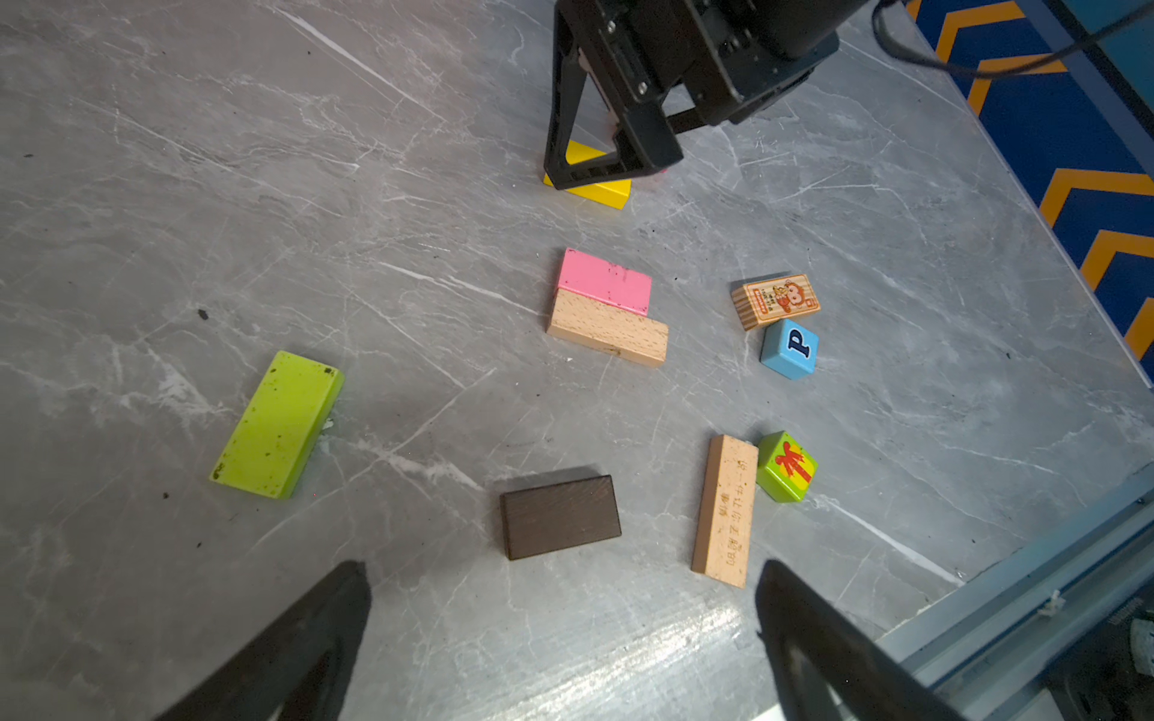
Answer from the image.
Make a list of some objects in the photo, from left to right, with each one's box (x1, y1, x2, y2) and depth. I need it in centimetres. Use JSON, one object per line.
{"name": "lime green block", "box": [211, 351, 344, 499], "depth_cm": 18.4}
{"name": "dark brown block", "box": [501, 475, 621, 560], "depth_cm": 20.5}
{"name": "light wooden block", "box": [547, 288, 669, 367], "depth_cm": 24.7}
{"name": "pink block", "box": [558, 248, 652, 316], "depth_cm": 25.7}
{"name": "light wooden block", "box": [691, 436, 759, 588], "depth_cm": 22.3}
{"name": "printed wooden block", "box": [732, 275, 820, 331], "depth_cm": 28.6}
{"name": "lime green block", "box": [757, 431, 817, 503], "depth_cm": 24.3}
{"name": "blue letter cube", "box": [761, 319, 819, 380], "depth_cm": 27.3}

